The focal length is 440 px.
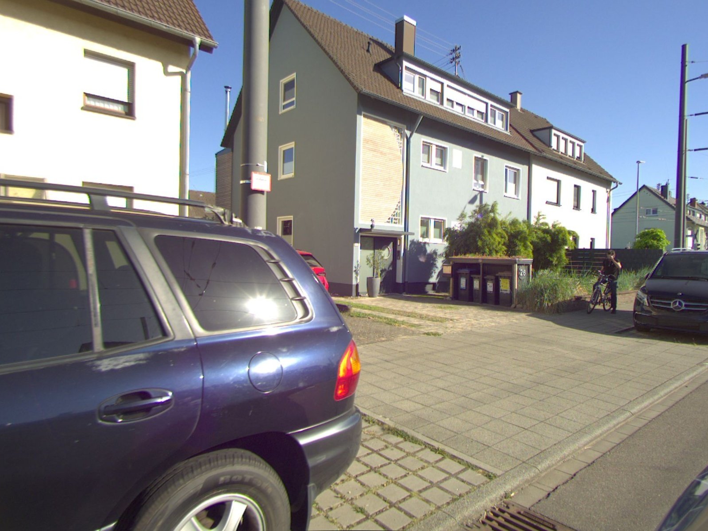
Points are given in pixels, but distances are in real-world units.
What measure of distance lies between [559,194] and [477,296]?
13655mm

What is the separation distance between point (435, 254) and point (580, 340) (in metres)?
9.69

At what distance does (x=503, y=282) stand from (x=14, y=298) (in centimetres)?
1340

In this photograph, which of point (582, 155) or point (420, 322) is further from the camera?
point (582, 155)

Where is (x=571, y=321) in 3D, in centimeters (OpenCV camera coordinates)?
(504, 126, 1017)

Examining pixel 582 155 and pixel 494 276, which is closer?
pixel 494 276

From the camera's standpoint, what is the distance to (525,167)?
2205cm

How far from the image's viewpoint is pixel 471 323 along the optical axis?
9.62m

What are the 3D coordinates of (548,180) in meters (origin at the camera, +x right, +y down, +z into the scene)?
(10.40, -4.34, 23.35)

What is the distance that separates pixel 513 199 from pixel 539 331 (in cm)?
1380

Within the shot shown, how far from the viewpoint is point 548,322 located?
9985 millimetres

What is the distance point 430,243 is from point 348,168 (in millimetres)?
4656

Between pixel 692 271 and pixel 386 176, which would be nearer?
pixel 692 271

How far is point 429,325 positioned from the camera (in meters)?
9.15

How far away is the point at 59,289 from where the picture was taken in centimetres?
151

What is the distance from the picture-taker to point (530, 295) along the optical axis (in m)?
12.7

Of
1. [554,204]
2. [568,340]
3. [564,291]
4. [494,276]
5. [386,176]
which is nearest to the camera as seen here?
[568,340]

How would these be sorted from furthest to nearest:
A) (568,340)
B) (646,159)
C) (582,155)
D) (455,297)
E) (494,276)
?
(646,159), (582,155), (455,297), (494,276), (568,340)

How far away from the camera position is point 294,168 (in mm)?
17718

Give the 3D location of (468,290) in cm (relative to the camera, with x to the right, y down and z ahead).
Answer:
(383, 79, 1458)

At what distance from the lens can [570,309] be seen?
12.3 metres

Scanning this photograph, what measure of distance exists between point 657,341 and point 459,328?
12.2ft

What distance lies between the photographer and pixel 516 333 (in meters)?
8.52
